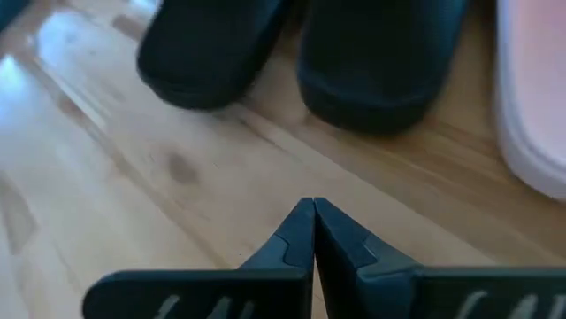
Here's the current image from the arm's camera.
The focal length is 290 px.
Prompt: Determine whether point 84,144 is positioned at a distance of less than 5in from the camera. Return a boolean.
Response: false

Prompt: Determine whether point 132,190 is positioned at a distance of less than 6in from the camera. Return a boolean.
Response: false

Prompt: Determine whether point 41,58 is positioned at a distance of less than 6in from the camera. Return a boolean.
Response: false

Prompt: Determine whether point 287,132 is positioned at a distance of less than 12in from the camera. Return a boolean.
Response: true

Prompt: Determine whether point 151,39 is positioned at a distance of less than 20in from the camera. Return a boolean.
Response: true

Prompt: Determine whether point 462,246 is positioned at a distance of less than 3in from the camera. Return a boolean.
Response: false

